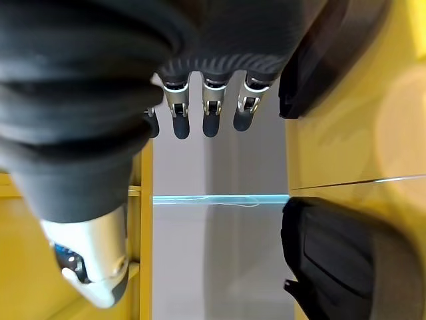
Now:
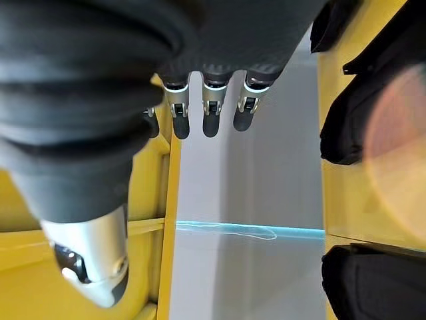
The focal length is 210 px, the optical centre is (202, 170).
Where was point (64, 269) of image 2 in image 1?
on the gripper
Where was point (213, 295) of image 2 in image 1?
[203, 261]
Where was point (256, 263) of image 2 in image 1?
[242, 229]
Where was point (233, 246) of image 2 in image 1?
[220, 215]
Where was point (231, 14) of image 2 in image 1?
on the gripper
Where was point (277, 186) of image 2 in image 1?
[259, 154]
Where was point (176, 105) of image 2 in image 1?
on the gripper
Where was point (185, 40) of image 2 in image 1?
on the gripper
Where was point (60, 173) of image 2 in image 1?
on the gripper
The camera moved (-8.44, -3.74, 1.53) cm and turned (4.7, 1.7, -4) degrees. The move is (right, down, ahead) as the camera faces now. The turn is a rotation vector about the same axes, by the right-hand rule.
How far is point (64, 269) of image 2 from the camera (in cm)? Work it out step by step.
Match in image 1: it moves with the camera, so can't triangulate
Depth by eye ≈ 8.1 cm
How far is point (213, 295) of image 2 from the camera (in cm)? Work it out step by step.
Match in image 1: (203, 261)
Lens distortion: small
Without the rotation = (203, 261) rotated by (-4.7, -1.7, 4) degrees = (189, 282)
Disparity in x = 189 − 213 = -24 px
Pixels from centre = 189 − 202 = -13 px
Depth = (focal length × move right − pixels from centre × move ahead) / disparity = (210 × (-8.44) − (-13) × 1.53) / (-24) = (-1772.4 − (-19.89)) / (-24) = -1752.51 / (-24) = 73.0 cm
